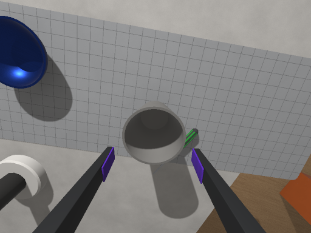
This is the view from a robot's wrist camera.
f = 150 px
Operator check: the bowl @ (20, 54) left or right of TCP? -> left
Quick one: fingertip distance to the cup? -> 115 mm
camera view, up or down, to get the fingers pointed at the bowl -> up
Compute the distance along the gripper's forward axis from the finger tips to the bowl. -> 126 mm
